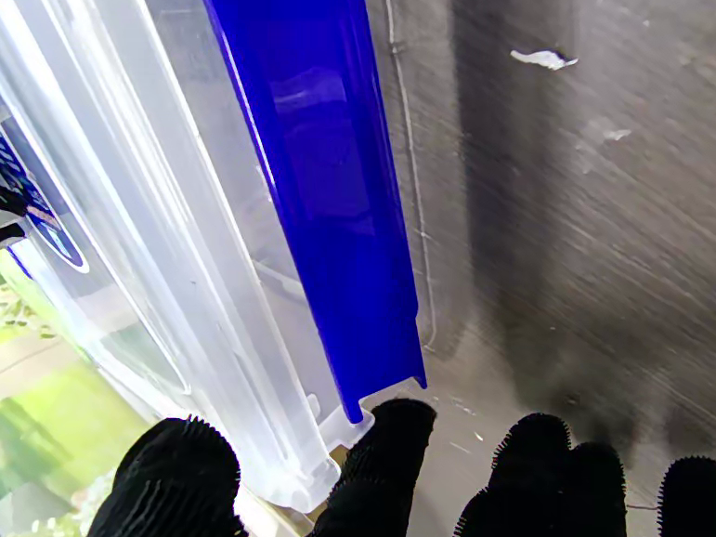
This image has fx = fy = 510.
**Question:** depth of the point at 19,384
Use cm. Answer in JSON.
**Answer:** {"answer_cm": 58.8}

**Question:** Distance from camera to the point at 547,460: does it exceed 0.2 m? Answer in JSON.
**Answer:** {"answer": false}

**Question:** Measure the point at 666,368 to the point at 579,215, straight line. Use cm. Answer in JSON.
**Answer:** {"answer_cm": 4.4}

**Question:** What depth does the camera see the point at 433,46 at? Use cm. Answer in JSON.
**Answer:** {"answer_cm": 11.6}

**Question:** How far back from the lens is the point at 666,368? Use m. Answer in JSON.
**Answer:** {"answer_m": 0.112}

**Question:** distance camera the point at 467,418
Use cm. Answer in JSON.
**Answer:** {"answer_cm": 18.7}

